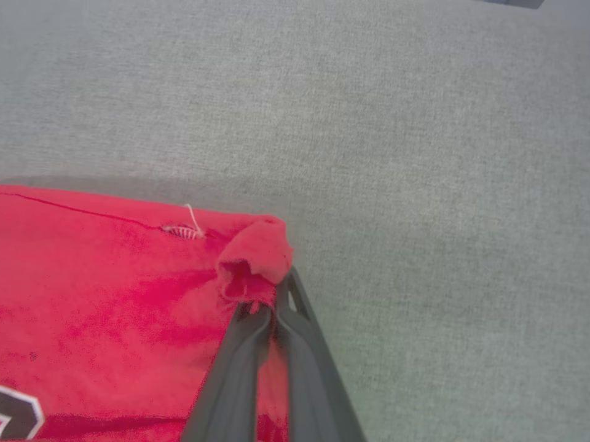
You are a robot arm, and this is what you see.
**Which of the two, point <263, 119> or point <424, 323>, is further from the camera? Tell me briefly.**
Point <263, 119>.

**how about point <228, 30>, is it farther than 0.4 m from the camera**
No.

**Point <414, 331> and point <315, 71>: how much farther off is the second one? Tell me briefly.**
Estimated 0.038 m.

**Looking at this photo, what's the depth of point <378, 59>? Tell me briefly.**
Roughly 0.217 m from the viewpoint.

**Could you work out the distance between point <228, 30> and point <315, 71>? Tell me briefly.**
Straight line: 0.077 m.

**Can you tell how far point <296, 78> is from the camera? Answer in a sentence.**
It's 0.213 m away.

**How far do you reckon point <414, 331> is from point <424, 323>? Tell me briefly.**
Straight line: 0.007 m.

